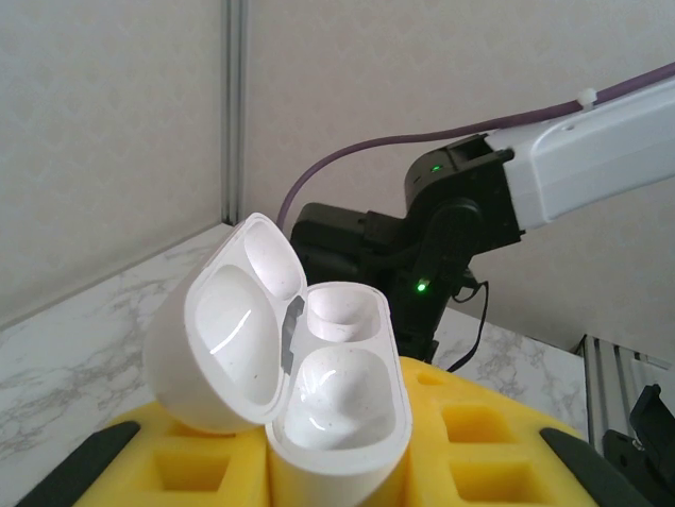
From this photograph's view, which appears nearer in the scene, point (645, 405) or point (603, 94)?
point (603, 94)

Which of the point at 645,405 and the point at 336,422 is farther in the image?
the point at 645,405

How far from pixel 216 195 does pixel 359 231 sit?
0.661 metres

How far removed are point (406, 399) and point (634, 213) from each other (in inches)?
26.88

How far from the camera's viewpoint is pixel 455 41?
612mm

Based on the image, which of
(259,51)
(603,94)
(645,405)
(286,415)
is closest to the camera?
(286,415)

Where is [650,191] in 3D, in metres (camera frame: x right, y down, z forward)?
(0.438, -0.086, 0.577)

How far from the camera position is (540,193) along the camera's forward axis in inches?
9.75

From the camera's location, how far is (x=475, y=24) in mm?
593

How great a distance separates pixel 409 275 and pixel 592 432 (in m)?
0.408

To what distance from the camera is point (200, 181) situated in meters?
0.820

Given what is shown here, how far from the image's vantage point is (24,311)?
0.568 m

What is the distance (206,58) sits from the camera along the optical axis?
0.727 metres

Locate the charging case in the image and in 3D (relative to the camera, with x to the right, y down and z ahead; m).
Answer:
(316, 371), at (-0.003, 0.019, 0.068)

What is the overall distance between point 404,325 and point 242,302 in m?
0.245

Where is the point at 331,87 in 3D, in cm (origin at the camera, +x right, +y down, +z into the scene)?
(-1.1, -29.1, 72.6)

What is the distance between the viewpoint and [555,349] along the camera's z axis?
2.117ft

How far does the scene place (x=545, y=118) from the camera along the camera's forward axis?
0.858ft
